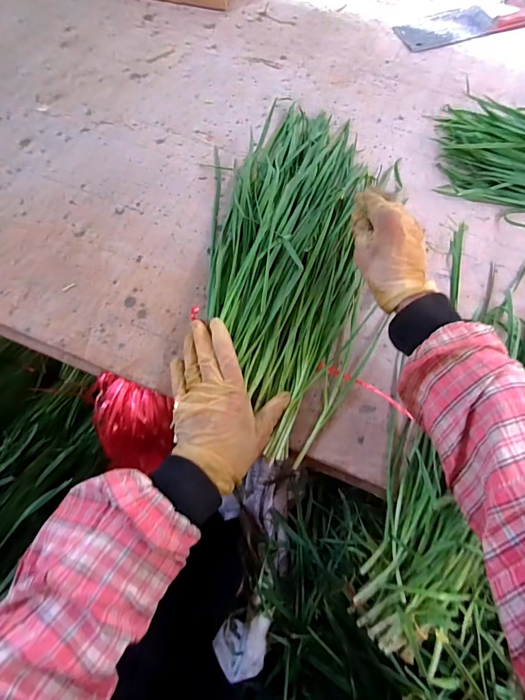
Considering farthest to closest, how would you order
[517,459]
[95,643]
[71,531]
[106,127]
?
[106,127], [71,531], [95,643], [517,459]

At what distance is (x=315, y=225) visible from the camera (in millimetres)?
455

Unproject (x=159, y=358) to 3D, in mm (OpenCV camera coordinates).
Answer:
(-117, 5, 443)

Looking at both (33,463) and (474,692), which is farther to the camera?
(33,463)

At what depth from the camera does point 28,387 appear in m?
0.672

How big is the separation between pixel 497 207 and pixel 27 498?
76.7cm

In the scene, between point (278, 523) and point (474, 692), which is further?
point (278, 523)

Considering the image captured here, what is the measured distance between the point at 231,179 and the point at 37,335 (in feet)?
1.045

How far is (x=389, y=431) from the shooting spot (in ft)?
1.349

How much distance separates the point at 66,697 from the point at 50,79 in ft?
2.518

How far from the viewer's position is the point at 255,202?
46.1cm

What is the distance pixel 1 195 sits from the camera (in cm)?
51.5

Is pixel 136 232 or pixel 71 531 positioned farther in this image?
pixel 136 232

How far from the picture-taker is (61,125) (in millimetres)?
550

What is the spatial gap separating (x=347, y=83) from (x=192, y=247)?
396 millimetres

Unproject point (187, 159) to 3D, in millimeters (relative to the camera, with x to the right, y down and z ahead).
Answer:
(-110, -284, 525)

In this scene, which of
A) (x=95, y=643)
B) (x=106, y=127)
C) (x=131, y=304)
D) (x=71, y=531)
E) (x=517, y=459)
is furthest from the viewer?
(x=106, y=127)

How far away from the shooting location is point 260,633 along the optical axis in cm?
56.7

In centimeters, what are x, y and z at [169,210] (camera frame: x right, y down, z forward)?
(-12.7, -19.7, 50.3)

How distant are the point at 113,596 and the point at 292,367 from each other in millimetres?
240

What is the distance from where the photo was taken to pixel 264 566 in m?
0.593

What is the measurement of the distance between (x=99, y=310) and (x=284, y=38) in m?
0.578

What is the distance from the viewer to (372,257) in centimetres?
34.6
